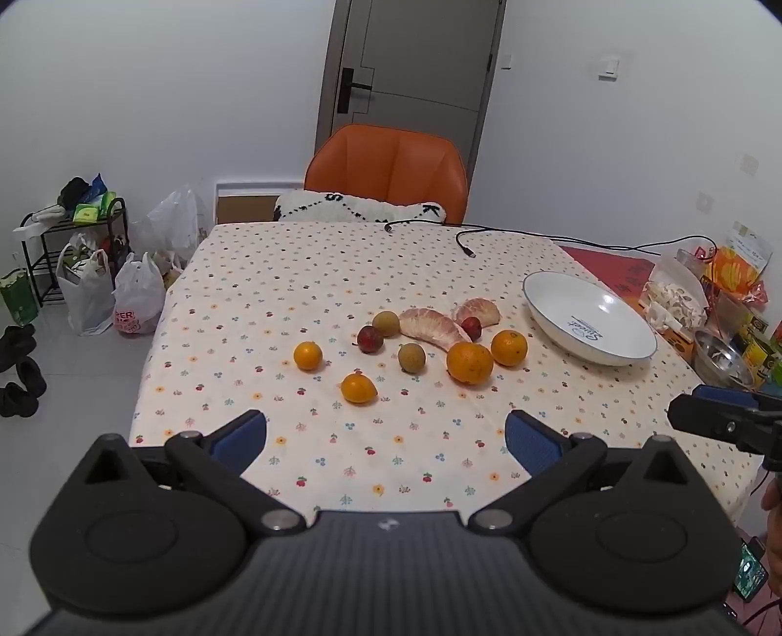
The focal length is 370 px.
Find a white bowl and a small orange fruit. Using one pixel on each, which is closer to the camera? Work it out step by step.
White bowl: at (582, 316), depth ≈ 48.3 cm
Small orange fruit: at (468, 361), depth ≈ 31.9 cm
Compare the depths: 31.9 < 48.3
Closer to the camera: small orange fruit
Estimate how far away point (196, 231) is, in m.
1.43
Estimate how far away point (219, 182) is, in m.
1.58
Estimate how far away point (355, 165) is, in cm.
102.4
